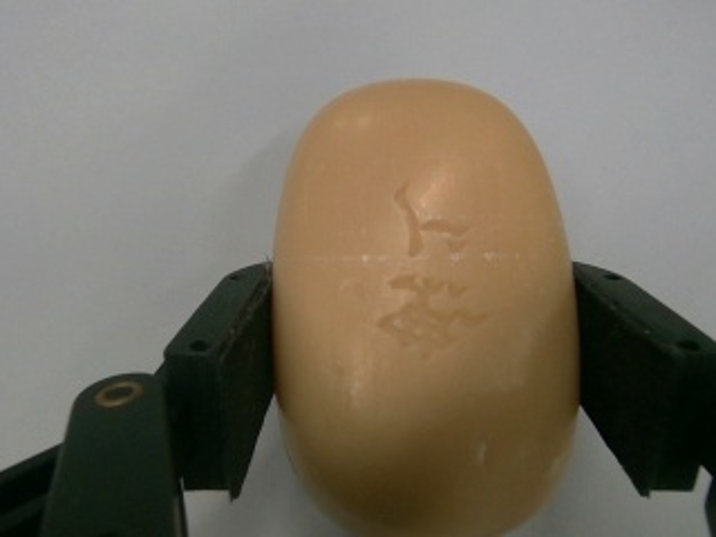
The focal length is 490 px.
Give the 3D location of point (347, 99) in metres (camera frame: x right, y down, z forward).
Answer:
(-0.002, -0.033, 0.095)

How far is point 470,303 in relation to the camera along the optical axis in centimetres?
7.6

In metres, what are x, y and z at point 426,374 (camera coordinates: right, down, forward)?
(0.010, 0.016, 0.074)

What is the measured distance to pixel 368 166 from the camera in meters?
0.085

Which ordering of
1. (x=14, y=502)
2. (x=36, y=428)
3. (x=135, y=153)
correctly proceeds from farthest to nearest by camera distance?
(x=135, y=153) → (x=36, y=428) → (x=14, y=502)

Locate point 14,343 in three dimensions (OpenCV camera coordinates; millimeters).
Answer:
(-87, 19, 124)

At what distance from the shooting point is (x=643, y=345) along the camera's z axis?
0.071m

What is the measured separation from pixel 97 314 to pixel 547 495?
11.2cm

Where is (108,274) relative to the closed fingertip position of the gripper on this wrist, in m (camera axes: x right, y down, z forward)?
(-0.078, -0.006, 0.016)

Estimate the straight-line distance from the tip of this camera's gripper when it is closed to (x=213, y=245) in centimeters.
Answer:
5.5

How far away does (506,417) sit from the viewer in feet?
0.243

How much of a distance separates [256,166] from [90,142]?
50 mm

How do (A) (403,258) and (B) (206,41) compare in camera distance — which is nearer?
(A) (403,258)

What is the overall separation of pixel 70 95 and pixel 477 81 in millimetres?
122

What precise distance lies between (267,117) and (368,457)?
103 millimetres

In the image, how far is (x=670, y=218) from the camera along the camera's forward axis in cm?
12.7

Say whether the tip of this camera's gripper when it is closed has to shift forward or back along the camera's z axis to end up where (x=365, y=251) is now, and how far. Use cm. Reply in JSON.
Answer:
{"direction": "back", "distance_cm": 3.3}

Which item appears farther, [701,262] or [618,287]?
[701,262]

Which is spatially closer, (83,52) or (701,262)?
(701,262)

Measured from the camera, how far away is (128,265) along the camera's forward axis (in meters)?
0.130

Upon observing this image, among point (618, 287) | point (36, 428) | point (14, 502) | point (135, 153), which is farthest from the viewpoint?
point (135, 153)

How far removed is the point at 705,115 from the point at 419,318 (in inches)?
4.73

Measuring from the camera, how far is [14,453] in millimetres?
116

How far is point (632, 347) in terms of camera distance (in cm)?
7.3

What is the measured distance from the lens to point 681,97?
0.138 m

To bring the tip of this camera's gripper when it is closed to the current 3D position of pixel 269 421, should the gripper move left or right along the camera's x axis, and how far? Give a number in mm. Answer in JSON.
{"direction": "left", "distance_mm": 30}

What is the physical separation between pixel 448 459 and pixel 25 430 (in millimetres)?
104
